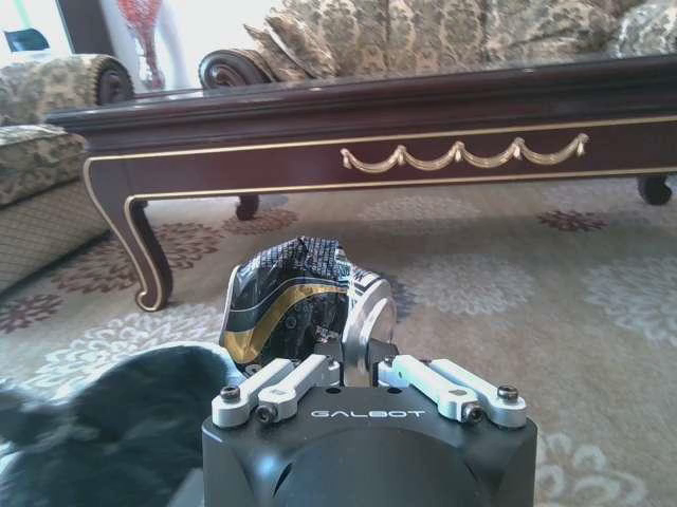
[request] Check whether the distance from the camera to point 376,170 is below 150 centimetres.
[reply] Yes
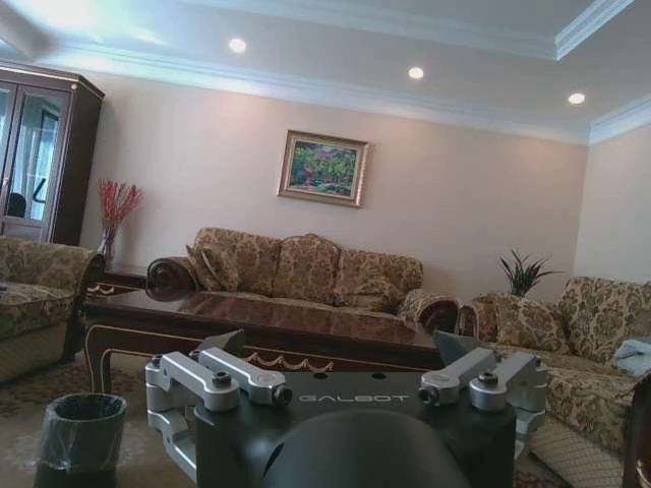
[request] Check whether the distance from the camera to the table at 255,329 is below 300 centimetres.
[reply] Yes
